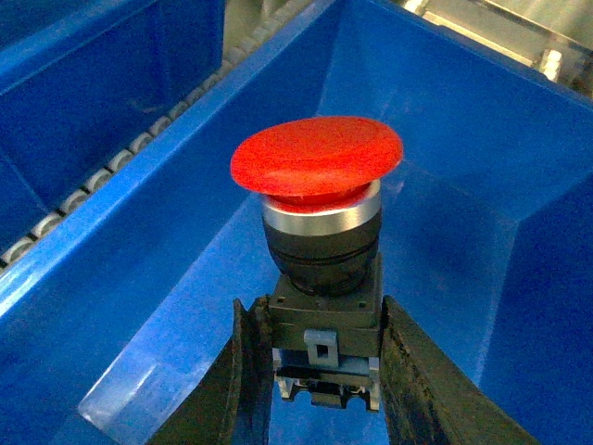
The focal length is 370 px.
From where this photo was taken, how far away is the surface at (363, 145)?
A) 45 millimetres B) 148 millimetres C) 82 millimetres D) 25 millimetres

C)

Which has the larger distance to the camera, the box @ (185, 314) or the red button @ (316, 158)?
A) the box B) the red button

A)

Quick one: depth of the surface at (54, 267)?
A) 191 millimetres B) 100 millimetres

A)

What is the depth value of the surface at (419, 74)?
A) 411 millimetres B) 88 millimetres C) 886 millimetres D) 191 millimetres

A)

